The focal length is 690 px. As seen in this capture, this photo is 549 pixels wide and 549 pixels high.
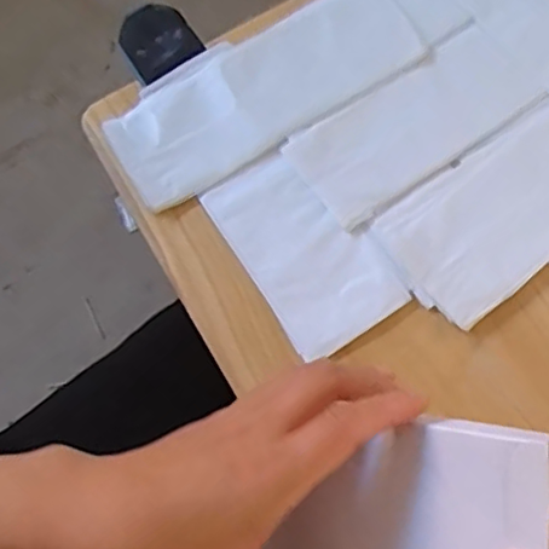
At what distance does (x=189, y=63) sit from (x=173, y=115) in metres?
0.048

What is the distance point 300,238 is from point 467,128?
0.154 m

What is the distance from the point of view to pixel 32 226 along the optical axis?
1.158m

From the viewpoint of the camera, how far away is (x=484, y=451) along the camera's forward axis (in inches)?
10.80

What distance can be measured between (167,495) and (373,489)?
0.095 meters

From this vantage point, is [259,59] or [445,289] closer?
[445,289]

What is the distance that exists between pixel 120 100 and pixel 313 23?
16.9 cm

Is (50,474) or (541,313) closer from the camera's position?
(50,474)

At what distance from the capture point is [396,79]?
1.758 feet

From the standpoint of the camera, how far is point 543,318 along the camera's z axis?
47.4 cm

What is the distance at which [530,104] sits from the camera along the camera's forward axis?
1.704 ft

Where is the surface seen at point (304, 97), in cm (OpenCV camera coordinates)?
(2.3, -13.7, 53.1)

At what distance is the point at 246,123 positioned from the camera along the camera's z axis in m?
0.531

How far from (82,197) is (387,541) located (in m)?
0.932

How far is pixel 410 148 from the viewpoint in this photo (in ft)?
1.695

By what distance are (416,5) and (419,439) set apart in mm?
389

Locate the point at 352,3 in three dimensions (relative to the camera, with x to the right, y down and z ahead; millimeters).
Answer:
(63, -219, 555)

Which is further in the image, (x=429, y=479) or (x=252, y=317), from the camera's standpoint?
(x=252, y=317)

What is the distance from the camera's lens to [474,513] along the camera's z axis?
0.277 m

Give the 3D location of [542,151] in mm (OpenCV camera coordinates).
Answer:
(200, -92, 504)

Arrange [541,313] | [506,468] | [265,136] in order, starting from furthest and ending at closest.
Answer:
[265,136], [541,313], [506,468]

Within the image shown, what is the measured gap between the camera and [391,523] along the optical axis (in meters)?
0.299

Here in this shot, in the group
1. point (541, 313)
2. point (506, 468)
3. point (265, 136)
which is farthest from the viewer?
point (265, 136)
